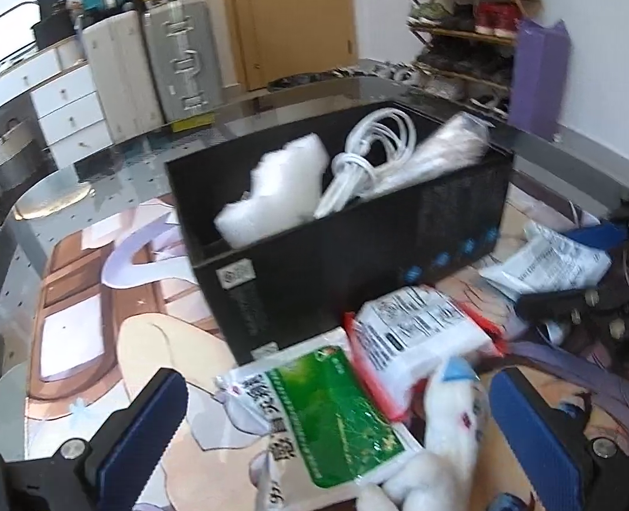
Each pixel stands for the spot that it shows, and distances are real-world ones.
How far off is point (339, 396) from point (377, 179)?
117 millimetres

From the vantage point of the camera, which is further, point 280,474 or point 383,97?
point 383,97

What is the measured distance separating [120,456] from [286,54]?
8.721ft

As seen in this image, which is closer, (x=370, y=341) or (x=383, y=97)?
(x=370, y=341)

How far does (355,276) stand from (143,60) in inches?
73.42

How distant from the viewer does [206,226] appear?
246 millimetres

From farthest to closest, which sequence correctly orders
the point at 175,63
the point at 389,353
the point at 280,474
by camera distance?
the point at 175,63
the point at 389,353
the point at 280,474

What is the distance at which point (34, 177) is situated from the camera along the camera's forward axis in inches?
60.40

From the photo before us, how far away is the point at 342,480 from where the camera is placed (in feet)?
0.390

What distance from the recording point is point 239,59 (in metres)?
2.149

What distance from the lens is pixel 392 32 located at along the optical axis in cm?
207.0

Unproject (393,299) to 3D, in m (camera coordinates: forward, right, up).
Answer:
(0.173, 0.038, -0.021)

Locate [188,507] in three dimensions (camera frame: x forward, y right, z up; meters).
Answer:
(0.122, -0.057, -0.108)

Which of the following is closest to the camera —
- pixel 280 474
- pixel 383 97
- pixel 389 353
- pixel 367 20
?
pixel 280 474

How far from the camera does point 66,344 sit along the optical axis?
200 millimetres

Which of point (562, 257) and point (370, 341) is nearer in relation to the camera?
point (370, 341)

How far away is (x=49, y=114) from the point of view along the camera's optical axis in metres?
1.380

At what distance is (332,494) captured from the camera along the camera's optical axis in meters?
0.114

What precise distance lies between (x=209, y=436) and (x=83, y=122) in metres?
1.941

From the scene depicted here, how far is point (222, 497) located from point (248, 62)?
2.539 metres

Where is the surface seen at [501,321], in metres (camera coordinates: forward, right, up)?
(0.179, 0.103, -0.037)

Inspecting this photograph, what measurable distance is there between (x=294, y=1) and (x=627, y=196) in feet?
8.402

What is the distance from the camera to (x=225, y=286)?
13.7 centimetres
